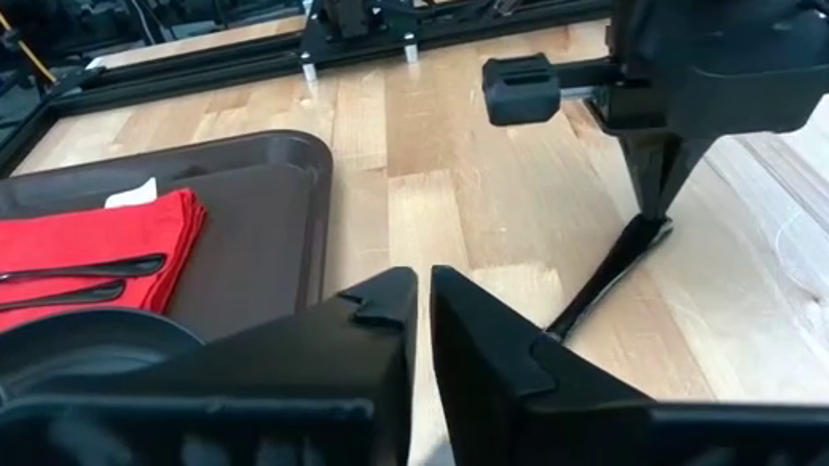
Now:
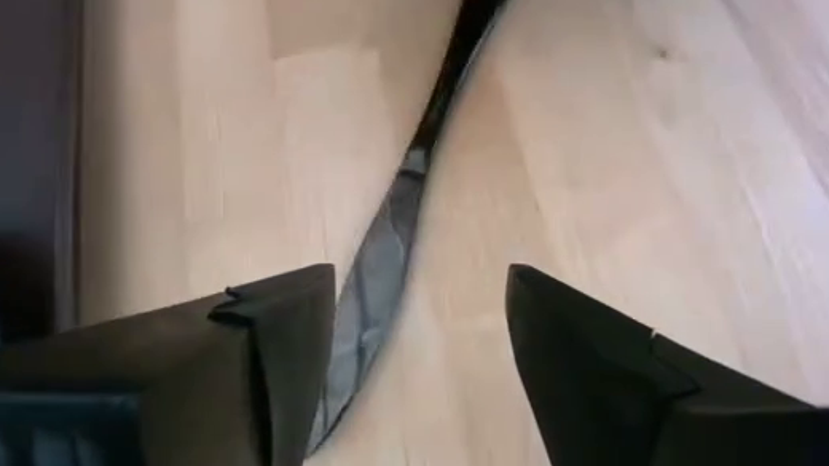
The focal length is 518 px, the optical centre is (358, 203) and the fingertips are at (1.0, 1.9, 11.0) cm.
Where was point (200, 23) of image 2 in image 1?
[409, 238]
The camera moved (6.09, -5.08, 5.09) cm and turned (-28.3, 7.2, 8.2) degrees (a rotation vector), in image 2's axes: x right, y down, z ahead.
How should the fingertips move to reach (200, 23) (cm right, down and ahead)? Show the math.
In image 1: (409, 238)
Lens distortion: small
Without the rotation = (409, 238) rotated by (28.3, -7.2, -8.2) degrees = (329, -35)
Shift in x = 329 − 200 = 129 px
Pixels from centre = 329 − 358 = -29 px
Depth = (focal length × move right − pixels from centre × move ahead) / shift = (518 × 6.09 − (-29) × 5.09) / 129 = (3154.62 − (-147.61)) / 129 = 3302.23 / 129 = 25.6 cm
Right of the camera = (x − centre x) × depth / focal length = (200 − 358) × 25.6 / 518 = -7.8 cm
Down from the camera = (y − centre y) × depth / focal length = (23 − 203) × 25.6 / 518 = -8.9 cm
From the fingertips = (right, down, depth) − fingertips = (-7.8, -8.9, 25.6) − (1.0, 1.9, 11.0) = (-8.8, -10.8, 14.6) cm
Between the fingers? no
